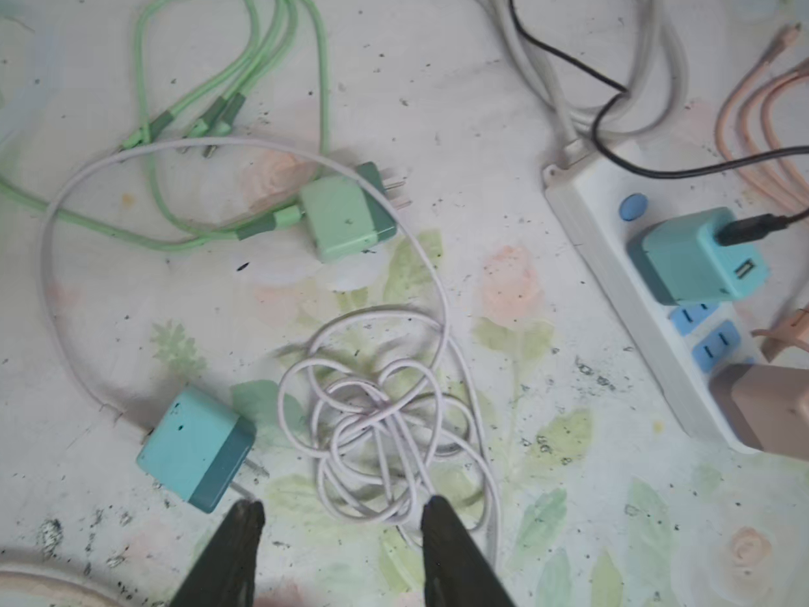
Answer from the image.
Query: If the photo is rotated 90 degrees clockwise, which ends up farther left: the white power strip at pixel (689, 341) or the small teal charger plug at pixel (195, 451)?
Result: the small teal charger plug
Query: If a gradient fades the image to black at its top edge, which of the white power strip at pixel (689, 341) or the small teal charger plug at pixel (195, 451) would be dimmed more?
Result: the white power strip
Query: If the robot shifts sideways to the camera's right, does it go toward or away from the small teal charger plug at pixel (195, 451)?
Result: away from
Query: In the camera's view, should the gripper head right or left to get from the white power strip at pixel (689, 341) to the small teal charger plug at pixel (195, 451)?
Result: left
